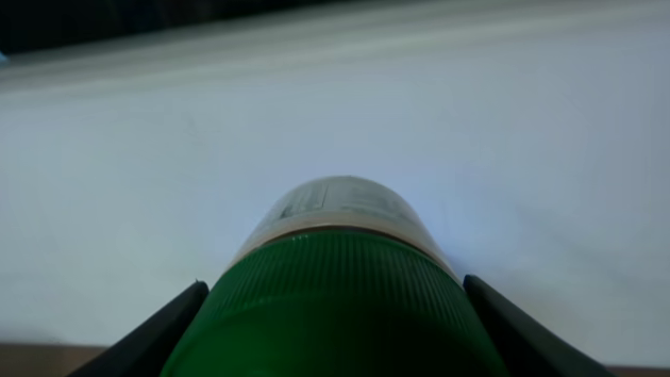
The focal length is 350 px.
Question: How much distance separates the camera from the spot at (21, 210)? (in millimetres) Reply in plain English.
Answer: About 376 mm from the camera.

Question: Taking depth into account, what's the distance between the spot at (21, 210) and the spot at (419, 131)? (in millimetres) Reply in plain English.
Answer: Straight line: 434 mm.

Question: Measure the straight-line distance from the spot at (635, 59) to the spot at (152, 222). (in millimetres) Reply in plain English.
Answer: Straight line: 433 mm.

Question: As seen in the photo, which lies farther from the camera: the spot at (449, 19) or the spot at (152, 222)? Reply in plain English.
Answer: The spot at (152, 222).

